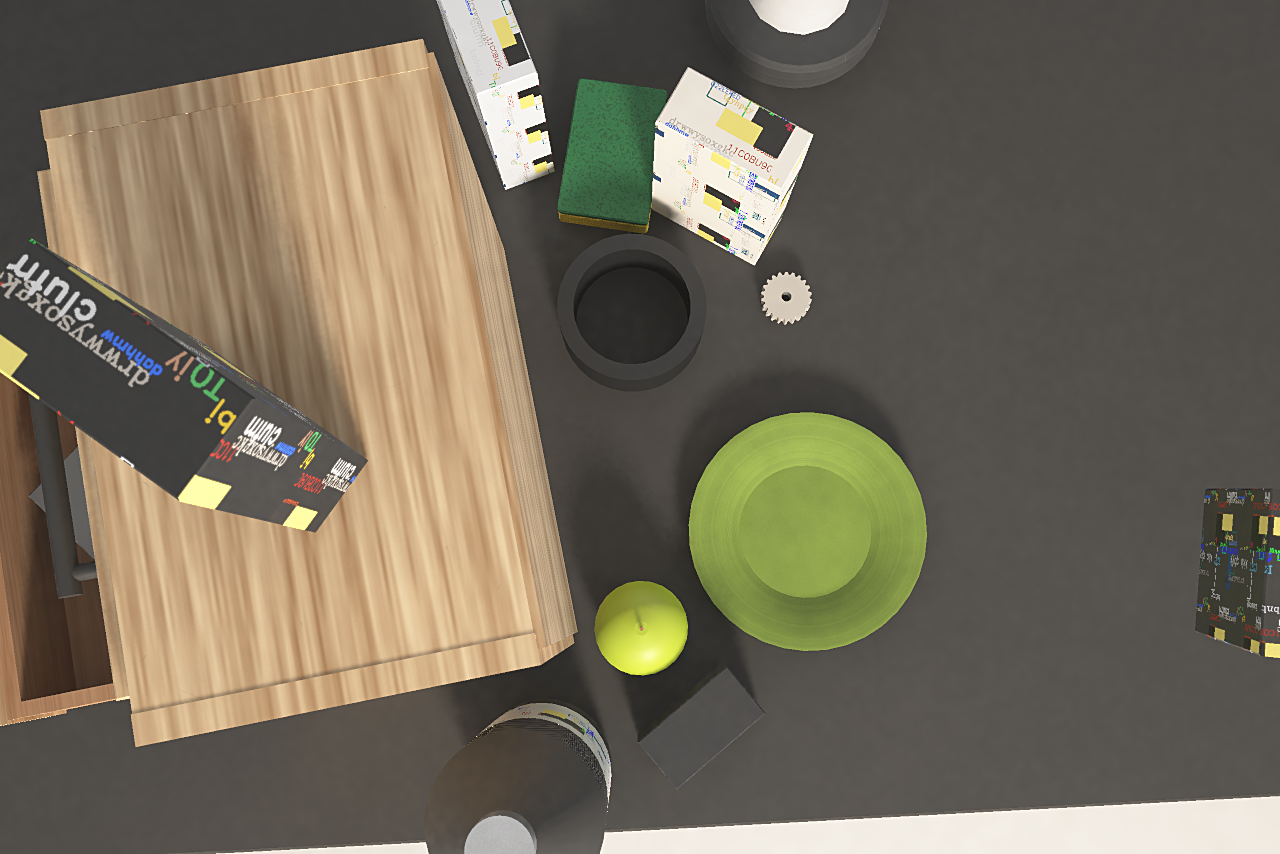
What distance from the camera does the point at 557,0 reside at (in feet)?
3.169

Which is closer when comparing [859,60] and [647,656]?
[647,656]

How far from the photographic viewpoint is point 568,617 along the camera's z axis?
2.697ft

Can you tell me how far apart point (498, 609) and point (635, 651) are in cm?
29.2

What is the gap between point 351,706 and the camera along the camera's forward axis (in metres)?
0.902

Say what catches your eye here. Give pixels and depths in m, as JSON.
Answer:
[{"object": "box", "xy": [164, 398], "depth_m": 0.409}]

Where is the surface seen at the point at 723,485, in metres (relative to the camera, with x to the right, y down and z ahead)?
(0.055, 0.039, 0.910)

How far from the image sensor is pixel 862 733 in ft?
2.960

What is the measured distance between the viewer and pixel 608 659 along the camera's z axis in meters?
0.872

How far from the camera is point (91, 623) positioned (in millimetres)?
786

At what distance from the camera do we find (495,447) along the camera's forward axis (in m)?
0.586

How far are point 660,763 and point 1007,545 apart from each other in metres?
0.275

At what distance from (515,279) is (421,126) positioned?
338 mm

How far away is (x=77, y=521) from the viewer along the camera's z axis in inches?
29.37

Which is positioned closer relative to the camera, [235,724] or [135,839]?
[235,724]

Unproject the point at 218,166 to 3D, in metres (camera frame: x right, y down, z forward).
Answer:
(-0.184, -0.114, 0.601)

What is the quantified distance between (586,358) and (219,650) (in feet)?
1.206

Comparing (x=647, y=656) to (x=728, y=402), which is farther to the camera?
(x=728, y=402)
